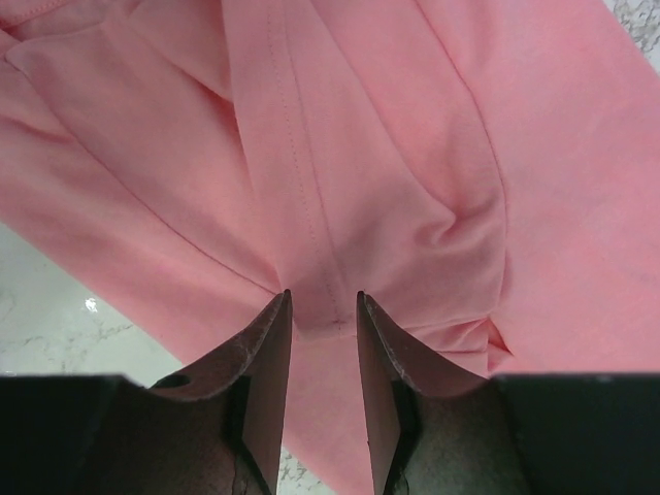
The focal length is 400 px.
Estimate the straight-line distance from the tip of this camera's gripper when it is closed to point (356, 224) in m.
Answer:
0.034

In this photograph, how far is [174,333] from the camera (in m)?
0.166

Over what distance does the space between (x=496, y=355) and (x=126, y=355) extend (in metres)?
0.156

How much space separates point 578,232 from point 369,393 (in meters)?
0.126

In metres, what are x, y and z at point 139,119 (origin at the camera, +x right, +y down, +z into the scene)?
(-0.072, -0.049, 0.153)

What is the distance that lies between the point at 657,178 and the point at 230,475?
0.203 meters

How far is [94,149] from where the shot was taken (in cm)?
15.1

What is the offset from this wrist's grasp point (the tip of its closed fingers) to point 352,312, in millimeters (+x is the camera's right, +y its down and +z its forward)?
(12, 5, 12)

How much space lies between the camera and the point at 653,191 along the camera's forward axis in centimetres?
17.3

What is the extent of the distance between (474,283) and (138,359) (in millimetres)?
141

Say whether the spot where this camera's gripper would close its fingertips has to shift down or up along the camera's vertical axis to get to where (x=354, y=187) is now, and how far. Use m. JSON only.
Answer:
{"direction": "up", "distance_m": 0.044}

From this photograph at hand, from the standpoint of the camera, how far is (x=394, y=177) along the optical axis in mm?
156

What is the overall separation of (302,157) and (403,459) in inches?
4.40

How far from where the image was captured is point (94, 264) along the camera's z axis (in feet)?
0.528

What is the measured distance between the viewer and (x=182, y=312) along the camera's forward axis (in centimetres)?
16.4

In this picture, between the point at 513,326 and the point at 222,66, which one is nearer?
the point at 222,66

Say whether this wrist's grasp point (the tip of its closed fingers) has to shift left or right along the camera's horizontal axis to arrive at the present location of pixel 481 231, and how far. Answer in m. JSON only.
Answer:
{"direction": "right", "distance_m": 0.062}

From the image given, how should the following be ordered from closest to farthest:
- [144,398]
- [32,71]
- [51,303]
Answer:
[144,398] < [32,71] < [51,303]

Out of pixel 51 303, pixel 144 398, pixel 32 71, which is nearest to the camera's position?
pixel 144 398

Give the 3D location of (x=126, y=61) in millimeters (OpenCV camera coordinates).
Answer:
(-77, -71, 152)

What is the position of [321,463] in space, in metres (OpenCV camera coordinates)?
(-0.003, 0.094, 0.176)

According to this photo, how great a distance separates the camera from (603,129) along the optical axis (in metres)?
0.170

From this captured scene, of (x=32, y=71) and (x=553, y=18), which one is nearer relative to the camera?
(x=32, y=71)

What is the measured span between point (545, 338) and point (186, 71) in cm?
18.4

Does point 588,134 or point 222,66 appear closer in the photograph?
point 222,66

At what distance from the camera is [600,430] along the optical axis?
31 millimetres

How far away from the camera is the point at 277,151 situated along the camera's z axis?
0.486ft
